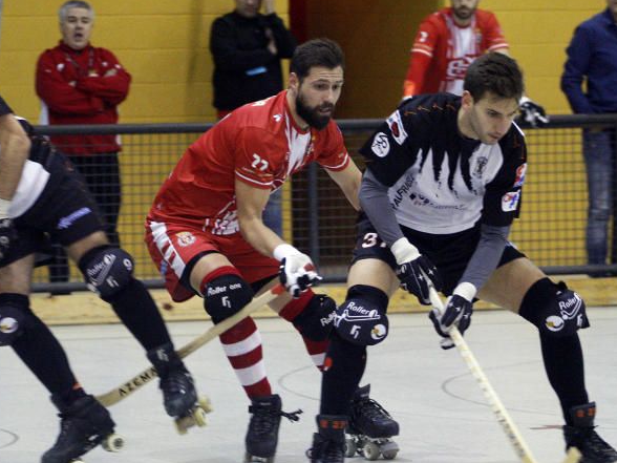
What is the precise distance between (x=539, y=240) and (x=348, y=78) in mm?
4737

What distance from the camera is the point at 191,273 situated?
10230mm

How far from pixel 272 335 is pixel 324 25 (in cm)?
710

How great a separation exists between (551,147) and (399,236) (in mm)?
7617

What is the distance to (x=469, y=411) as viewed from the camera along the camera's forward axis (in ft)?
39.2

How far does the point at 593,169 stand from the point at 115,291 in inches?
282

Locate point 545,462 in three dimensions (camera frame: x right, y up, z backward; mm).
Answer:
(764, -746, -10161)

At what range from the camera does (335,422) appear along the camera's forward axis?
919 centimetres

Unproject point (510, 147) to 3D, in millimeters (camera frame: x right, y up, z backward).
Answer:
(612, 254, -9535)

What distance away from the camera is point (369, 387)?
11550 mm

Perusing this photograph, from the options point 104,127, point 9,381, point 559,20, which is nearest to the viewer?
point 9,381

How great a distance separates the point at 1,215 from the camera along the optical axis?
989cm

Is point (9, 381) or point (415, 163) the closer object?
point (415, 163)

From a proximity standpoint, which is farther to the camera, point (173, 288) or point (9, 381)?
point (9, 381)

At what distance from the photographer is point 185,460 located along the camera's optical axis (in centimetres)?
1047

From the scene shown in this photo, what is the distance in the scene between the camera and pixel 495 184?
31.5 ft

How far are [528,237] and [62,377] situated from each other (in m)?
7.49

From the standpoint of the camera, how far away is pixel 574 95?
55.8ft

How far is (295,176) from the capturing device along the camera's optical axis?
16941mm

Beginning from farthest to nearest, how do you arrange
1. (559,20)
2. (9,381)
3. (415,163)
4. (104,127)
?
(559,20) > (104,127) > (9,381) > (415,163)

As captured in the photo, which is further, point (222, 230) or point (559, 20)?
point (559, 20)

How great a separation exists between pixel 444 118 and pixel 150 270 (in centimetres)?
733

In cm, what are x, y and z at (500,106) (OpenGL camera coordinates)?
(55, 36, -904)
